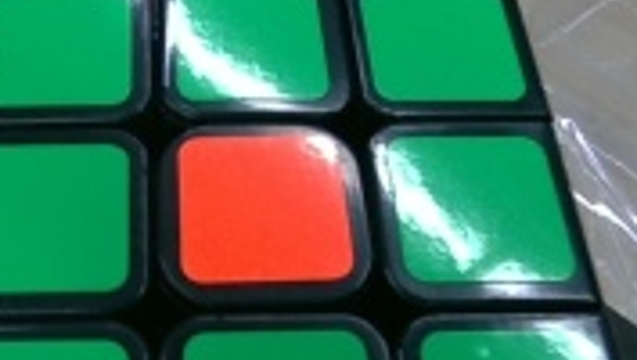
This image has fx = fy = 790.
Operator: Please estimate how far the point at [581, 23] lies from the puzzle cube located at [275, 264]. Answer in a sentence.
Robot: The distance of the point at [581, 23] from the puzzle cube located at [275, 264] is about 0.273 meters.
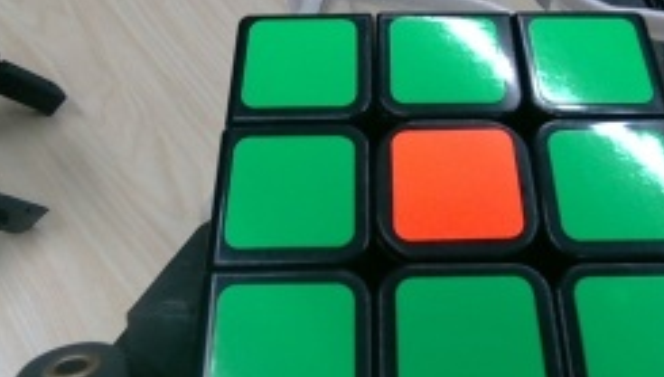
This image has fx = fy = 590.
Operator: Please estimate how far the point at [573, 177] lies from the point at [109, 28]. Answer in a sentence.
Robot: The distance of the point at [573, 177] from the point at [109, 28] is about 0.450 meters.
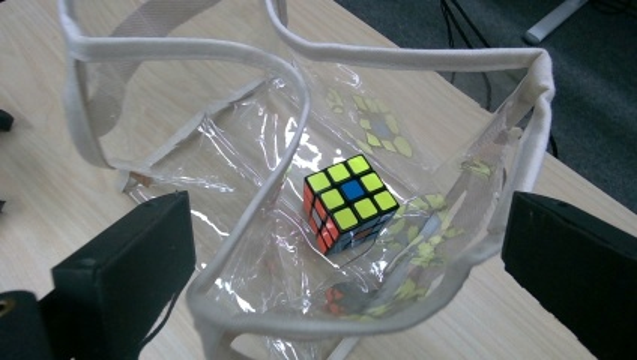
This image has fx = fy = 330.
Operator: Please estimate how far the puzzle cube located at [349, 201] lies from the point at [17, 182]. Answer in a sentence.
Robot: The distance of the puzzle cube located at [349, 201] from the point at [17, 182] is about 0.306 meters.
